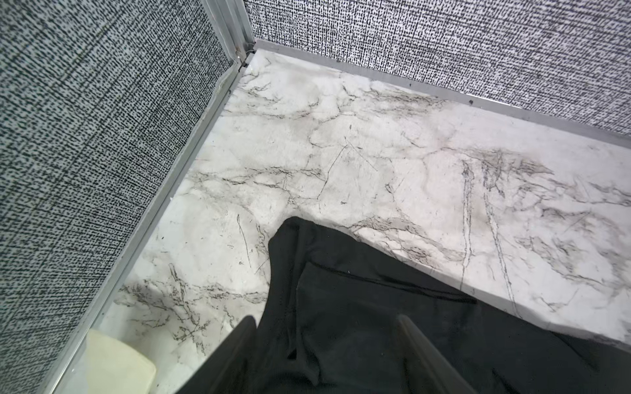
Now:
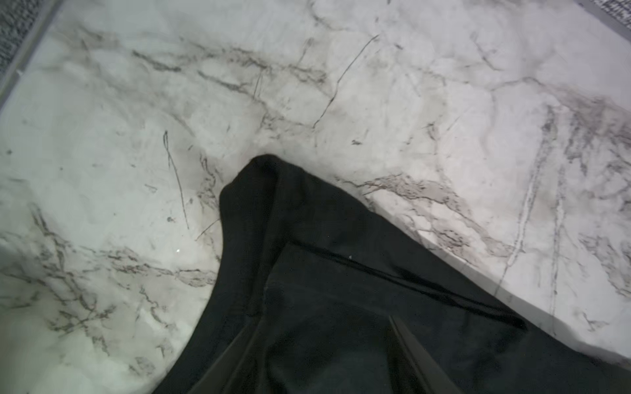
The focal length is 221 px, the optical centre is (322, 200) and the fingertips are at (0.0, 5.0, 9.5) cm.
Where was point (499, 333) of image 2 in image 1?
[460, 311]
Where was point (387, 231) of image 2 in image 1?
[371, 253]
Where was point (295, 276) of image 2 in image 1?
[313, 282]
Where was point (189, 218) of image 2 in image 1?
[251, 261]
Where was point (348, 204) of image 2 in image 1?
[343, 238]
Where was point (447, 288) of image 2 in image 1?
[419, 285]
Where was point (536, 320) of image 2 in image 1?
[501, 306]
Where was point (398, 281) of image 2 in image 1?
[381, 283]
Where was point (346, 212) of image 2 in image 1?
[341, 243]
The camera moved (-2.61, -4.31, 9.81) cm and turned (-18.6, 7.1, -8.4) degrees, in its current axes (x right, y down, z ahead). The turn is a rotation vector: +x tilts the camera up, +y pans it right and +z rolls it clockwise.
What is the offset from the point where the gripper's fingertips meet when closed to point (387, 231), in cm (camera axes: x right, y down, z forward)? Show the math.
In image 1: (371, 253)
Lens distortion: small
Without the rotation = (371, 253) rotated by (18.6, -7.1, 8.4) degrees = (339, 184)
Parallax in x = 339 - 387 = -48 px
Pixels from centre = 339 - 322 = 17 px
Depth = (focal length · move right - pixels from centre · move ahead) / parallax = (221 · (-2.61) - 17 · 9.81) / (-48) = (-576.81 - 166.77) / (-48) = -743.58 / (-48) = 15.5 cm
Right of the camera ≈ 4.6 cm
Down from the camera ≈ 2.0 cm
From the fingertips = (right, down, depth) - fingertips = (4.6, 2.0, 15.5) - (0.0, 5.0, 9.5) = (4.6, -3.0, 6.0) cm
Between the fingers? no
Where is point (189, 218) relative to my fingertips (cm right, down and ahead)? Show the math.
In image 1: (251, 261)
Lens distortion: small, but non-square pixels can throw off triangulation
Depth by eye ≈ 14.9 cm
Right of the camera = (x - centre x) · depth / focal length = (189 - 322) · 14.9 / 221 = -9.0 cm
Down from the camera = (y - centre y) · depth / focal length = (218 - 200) · 14.9 / 221 = 1.2 cm
From the fingertips = (right, down, depth) - fingertips = (-9.0, 1.2, 14.9) - (0.0, 5.0, 9.5) = (-9.0, -3.8, 5.4) cm
Between the fingers? no
